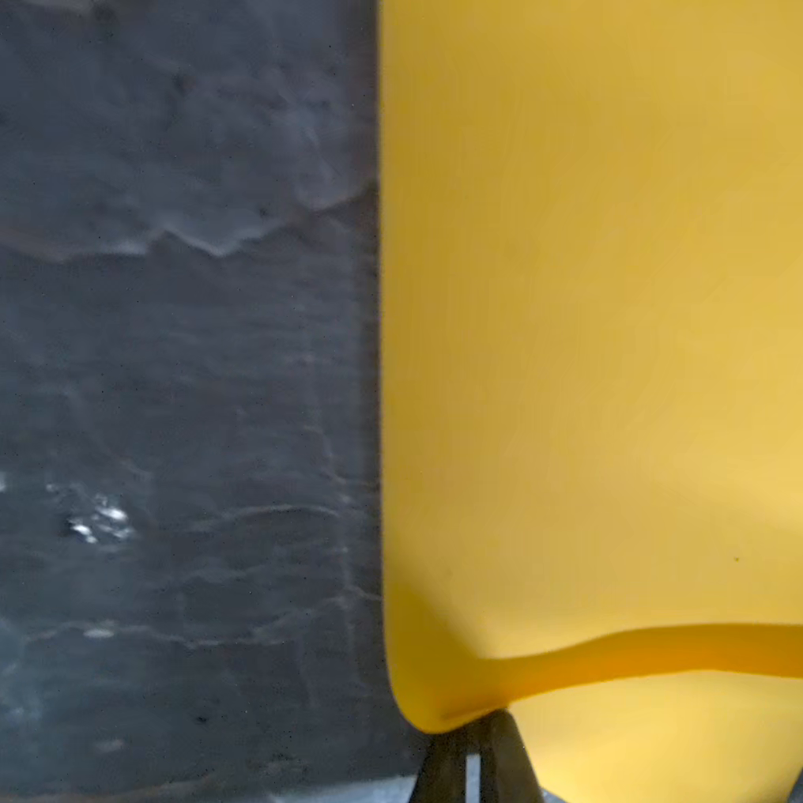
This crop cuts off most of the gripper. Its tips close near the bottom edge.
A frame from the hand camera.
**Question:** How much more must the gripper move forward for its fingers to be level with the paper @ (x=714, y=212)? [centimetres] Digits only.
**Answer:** 1.0

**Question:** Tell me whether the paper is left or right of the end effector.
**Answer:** right

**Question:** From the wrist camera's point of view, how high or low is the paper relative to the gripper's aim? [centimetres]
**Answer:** up by 8.3

